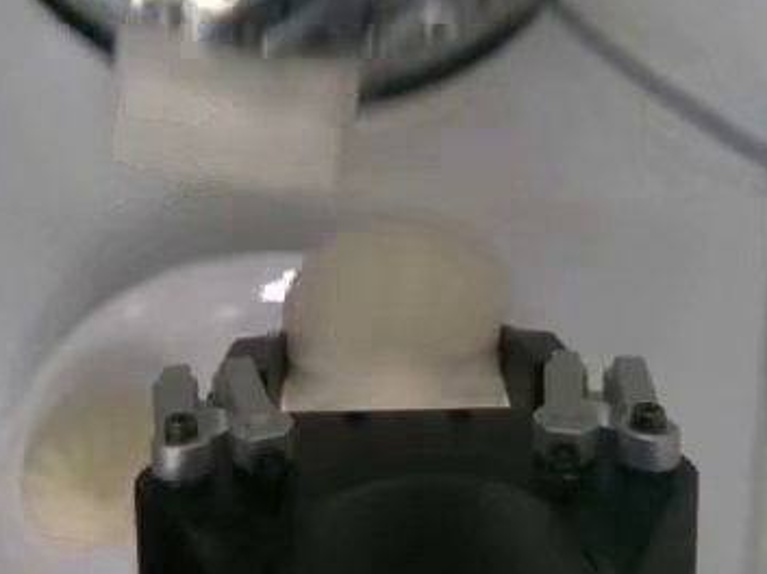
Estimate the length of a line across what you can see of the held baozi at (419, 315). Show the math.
True span ≈ 7.0 cm
Opposite edges: (285, 315), (503, 315)
Span in the image = 503 − 285 = 218 px
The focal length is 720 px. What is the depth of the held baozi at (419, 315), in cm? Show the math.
Distance = focal length × true span ÷ span in the image = 720 × 7.0 ÷ 218 = 23.1 cm
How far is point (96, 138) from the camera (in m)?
0.438
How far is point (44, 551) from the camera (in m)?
0.394
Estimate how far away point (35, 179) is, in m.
0.431
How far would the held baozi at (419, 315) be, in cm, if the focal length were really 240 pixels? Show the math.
Distance = focal length × true span ÷ span in the image = 240 × 7.0 ÷ 218 = 7.7 cm
